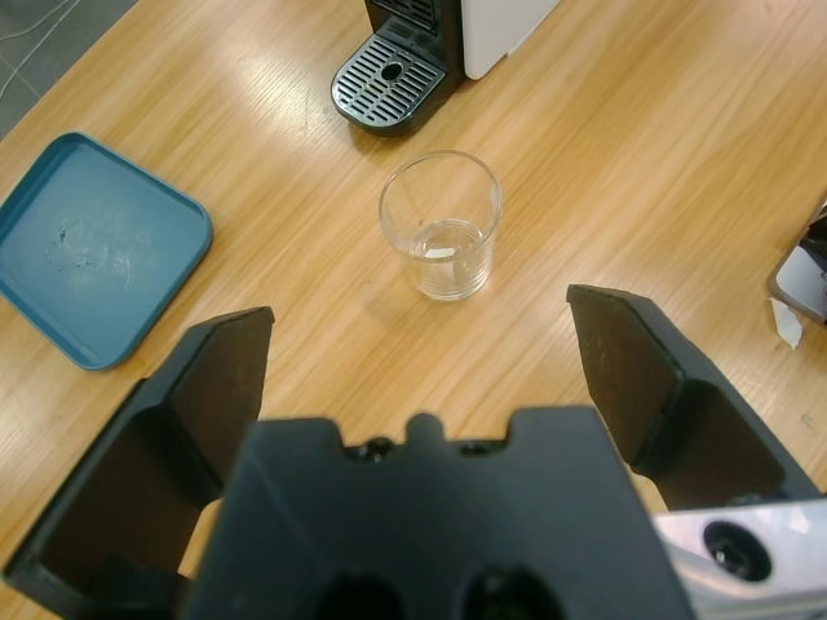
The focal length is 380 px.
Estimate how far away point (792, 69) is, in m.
0.296
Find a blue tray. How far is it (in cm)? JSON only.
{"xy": [101, 242], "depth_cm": 35.5}
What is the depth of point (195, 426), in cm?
8.0
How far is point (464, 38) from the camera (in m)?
0.292
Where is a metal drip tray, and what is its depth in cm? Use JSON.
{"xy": [380, 87], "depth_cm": 31.8}
